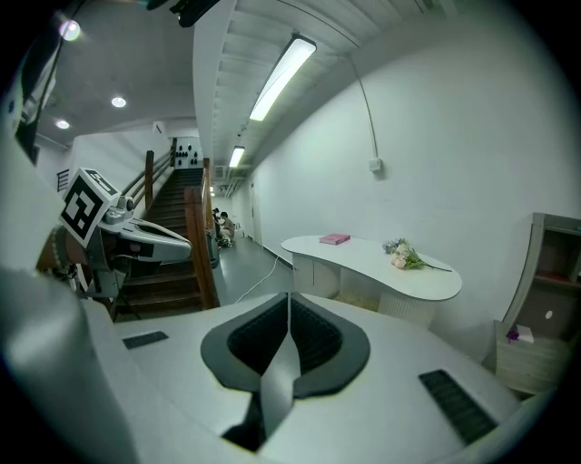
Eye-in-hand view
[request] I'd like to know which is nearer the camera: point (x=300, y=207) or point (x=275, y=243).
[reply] Point (x=300, y=207)
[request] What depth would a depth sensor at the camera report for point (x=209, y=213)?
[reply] Around 3.32 m
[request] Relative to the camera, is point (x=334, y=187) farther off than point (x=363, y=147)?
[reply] Yes
